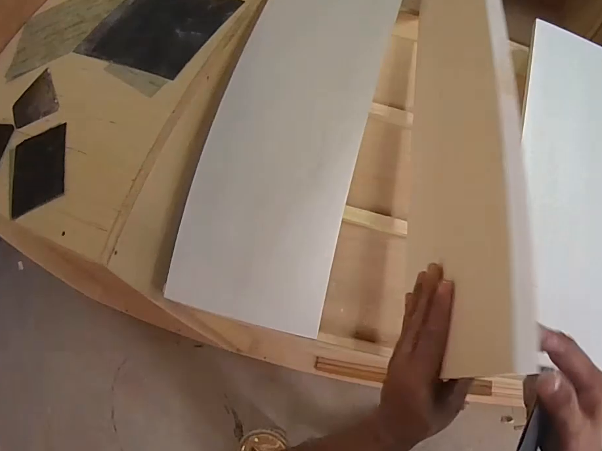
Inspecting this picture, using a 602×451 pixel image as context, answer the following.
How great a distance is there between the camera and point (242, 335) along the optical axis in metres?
1.26

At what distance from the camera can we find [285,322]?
0.56 metres

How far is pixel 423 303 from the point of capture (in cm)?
34.5

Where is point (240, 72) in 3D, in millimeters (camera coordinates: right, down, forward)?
(-111, -247, 636)

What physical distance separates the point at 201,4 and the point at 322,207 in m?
0.45

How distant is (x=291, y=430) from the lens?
1200 millimetres

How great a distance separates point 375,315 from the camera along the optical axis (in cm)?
61.1

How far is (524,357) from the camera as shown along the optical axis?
0.21m

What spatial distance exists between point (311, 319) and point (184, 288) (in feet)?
0.62

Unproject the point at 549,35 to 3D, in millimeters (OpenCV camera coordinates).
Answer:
(460, -382, 613)

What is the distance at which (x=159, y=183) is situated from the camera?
53.9 cm

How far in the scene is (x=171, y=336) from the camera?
1300mm

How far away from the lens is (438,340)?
32.1 cm

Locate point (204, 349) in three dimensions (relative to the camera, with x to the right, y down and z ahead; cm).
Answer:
(-34.9, 41.1, 130.8)
